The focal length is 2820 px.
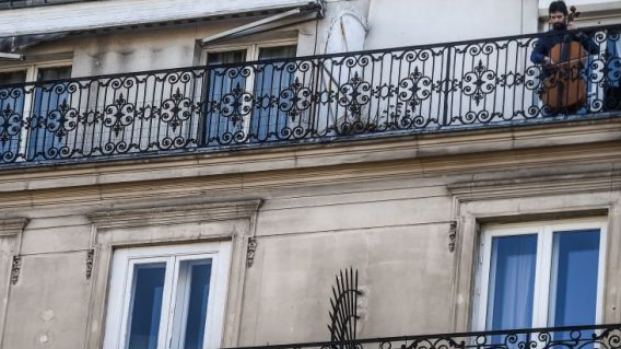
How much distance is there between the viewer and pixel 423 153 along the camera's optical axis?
2594 cm

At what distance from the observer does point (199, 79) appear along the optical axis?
91.3 ft

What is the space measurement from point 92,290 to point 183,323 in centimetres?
100

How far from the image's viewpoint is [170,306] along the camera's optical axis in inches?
1038

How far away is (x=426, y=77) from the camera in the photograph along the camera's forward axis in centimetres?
2656

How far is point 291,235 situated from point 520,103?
246 cm

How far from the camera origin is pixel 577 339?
2376 centimetres

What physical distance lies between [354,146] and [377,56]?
1277 mm

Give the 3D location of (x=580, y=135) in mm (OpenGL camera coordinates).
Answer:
(2420, 353, -25341)

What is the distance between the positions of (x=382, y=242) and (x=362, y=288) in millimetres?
495

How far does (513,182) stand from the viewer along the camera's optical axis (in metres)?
25.6

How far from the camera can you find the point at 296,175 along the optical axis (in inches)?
1042

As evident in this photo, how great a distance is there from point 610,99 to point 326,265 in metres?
3.01

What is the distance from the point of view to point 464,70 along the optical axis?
26576 mm

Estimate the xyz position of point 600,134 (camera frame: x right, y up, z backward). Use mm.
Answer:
(2600, 362, -25278)

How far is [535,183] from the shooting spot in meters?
25.5

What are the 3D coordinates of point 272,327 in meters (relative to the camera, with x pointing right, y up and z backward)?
(-0.35, -1.40, -25.89)

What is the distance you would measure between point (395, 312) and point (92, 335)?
3.00 m
